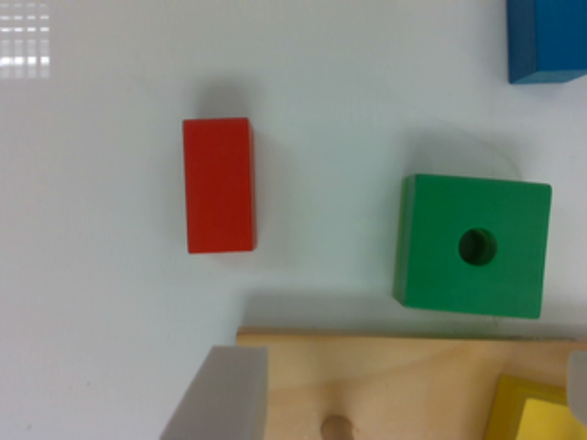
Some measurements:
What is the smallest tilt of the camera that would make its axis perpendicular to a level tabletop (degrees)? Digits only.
1
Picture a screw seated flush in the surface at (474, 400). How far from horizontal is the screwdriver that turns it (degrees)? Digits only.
86
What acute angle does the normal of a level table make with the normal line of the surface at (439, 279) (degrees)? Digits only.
2
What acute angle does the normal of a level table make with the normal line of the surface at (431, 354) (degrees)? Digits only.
23
